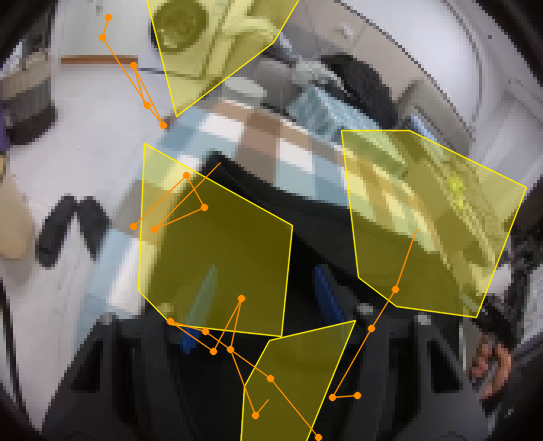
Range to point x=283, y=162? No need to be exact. 358mm
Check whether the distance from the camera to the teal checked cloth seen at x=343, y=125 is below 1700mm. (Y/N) Y
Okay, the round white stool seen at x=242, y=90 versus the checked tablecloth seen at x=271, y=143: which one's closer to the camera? The checked tablecloth
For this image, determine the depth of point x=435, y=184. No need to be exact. 813mm
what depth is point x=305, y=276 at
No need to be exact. 210mm
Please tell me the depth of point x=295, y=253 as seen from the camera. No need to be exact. 210mm
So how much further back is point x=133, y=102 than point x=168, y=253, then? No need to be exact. 1043mm
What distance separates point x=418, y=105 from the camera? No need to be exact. 2006mm
